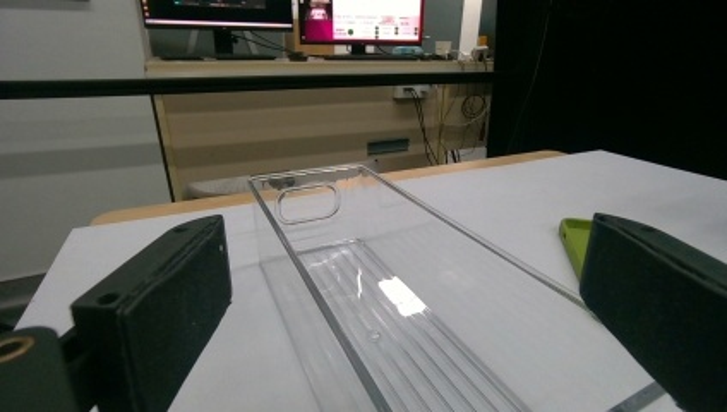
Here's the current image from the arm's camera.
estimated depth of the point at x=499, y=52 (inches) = 58.9
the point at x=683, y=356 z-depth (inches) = 2.6
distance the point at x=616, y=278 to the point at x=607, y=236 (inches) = 0.4
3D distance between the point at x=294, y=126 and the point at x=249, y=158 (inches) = 8.7
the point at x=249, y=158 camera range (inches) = 58.1
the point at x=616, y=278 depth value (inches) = 3.2
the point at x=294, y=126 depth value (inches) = 58.9
